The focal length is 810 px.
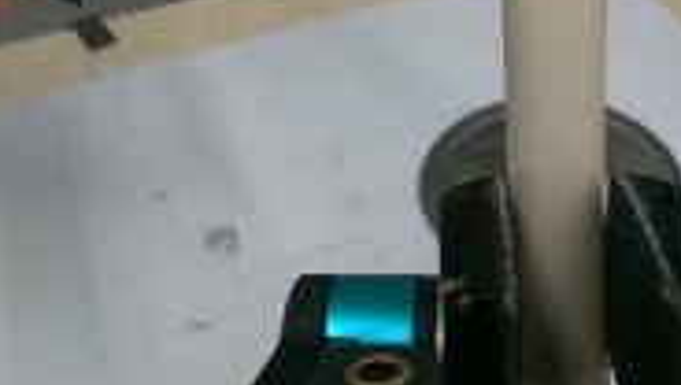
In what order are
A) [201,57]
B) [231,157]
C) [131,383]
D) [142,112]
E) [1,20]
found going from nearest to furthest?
[131,383], [231,157], [142,112], [201,57], [1,20]

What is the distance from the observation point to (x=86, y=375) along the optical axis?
39.6cm

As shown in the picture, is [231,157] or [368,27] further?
[368,27]

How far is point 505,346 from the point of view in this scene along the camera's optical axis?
7.2 centimetres

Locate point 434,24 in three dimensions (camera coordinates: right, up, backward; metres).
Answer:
(0.068, 0.118, -0.566)

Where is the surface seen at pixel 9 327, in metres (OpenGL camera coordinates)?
(-0.159, -0.066, -0.423)

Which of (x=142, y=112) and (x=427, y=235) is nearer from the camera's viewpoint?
(x=427, y=235)

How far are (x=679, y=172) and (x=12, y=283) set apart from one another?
1.177 ft

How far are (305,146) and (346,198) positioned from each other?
5.2 cm

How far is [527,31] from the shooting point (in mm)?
91

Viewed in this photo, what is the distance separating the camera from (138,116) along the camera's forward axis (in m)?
0.530

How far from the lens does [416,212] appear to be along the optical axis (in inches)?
17.30

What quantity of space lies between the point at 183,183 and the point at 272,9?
0.197 metres

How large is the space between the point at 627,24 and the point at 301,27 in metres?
0.227

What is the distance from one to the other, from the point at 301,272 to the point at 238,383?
68mm

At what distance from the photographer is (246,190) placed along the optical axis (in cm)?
47.0

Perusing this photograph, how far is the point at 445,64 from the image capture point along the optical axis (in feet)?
1.739

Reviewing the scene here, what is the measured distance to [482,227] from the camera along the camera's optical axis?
0.292ft

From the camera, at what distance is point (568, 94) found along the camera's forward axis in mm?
89

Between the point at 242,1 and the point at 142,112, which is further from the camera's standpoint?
the point at 242,1

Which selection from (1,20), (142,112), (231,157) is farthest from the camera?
(1,20)

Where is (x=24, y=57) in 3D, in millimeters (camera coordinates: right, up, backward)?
(-217, 94, -610)

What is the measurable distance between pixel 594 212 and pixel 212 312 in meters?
0.333
